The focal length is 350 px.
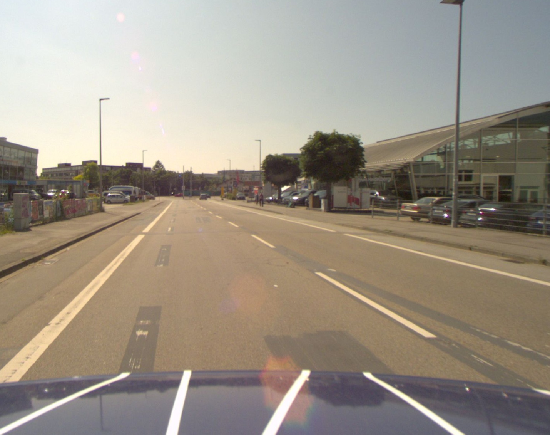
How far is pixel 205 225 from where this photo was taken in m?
17.6

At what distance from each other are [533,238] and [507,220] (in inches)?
42.6

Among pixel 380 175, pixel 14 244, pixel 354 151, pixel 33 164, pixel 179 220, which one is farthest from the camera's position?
pixel 33 164

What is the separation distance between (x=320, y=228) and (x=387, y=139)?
44.9m

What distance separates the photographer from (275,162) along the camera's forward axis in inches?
1696

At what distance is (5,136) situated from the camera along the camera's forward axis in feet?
191

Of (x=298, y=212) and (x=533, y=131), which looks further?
(x=533, y=131)

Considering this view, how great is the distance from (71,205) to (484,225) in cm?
2013

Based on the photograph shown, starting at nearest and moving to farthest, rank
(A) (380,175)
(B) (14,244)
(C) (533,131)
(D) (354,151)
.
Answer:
(B) (14,244)
(D) (354,151)
(A) (380,175)
(C) (533,131)

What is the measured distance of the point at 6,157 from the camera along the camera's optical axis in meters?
52.0

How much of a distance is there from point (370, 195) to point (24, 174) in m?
63.0

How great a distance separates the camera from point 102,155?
2549 cm

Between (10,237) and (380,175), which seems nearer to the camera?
(10,237)

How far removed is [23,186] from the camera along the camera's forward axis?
62.9m

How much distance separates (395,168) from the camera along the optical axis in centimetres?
3417

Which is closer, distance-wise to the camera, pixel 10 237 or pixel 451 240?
pixel 10 237

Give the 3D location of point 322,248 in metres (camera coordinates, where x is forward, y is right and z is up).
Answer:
(11.46, 1.28, -0.91)

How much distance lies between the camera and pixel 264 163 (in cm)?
4450

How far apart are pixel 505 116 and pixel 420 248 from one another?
2734 centimetres

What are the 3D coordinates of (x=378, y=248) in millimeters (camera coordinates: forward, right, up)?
(12084, 2987, -918)

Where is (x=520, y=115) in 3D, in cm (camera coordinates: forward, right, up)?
(3588, 2017, 892)

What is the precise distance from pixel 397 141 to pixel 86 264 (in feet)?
147

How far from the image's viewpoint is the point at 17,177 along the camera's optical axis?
59.4 metres
